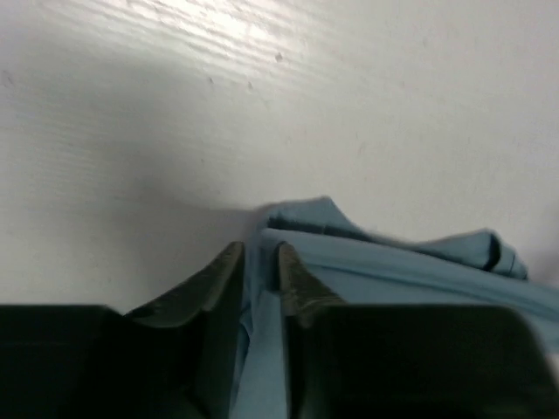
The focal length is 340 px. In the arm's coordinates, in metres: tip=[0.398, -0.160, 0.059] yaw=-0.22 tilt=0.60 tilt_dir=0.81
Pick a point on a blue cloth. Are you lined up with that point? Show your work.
Blue cloth: pixel (470, 268)
Spot straight below the gripper: (236, 215)
Offset right in the picture: about 0.167 m
Offset up in the picture: about -0.057 m
Picture right, in the arm's axes = (cos(yaw), sin(yaw)) = (cos(-0.22), sin(-0.22)) = (0.976, -0.218)
Picture up, in the arm's axes = (-sin(yaw), cos(yaw)) = (0.218, 0.976)
Move = offset right * picture right + offset up * picture up = 0.167 * (0.976, -0.218) + (-0.057) * (0.218, 0.976) = (0.151, -0.092) m
New position = tip + move = (0.398, -0.160) + (0.151, -0.092) = (0.549, -0.252) m
Distance to move = sqrt(0.151^2 + (-0.092)^2) = 0.177 m
Lined up (within 0.02 m)? 0.177 >= 0.02, so no
